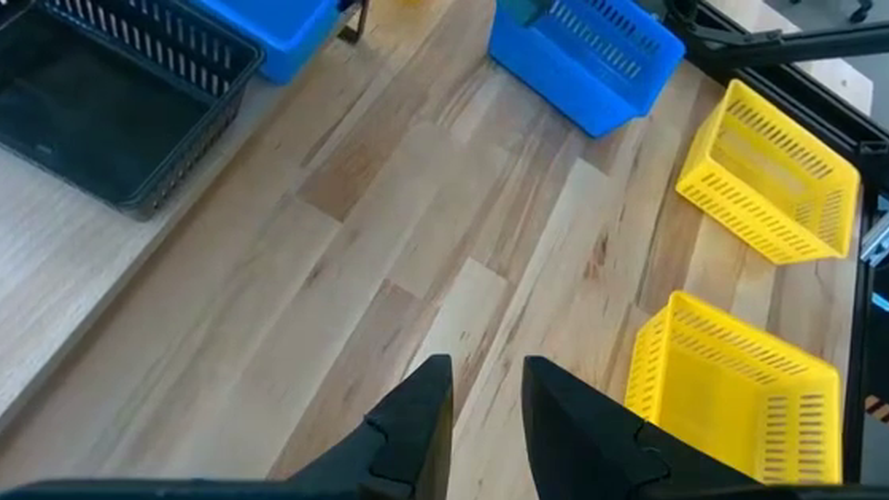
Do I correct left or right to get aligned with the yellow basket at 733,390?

Right

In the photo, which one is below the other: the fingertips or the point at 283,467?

The point at 283,467

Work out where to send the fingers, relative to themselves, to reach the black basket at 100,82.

Left 0.230 meters, up 0.070 meters and forward 0.248 meters

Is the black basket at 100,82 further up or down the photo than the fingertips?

Up

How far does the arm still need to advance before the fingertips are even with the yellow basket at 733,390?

Approx. 0.275 meters

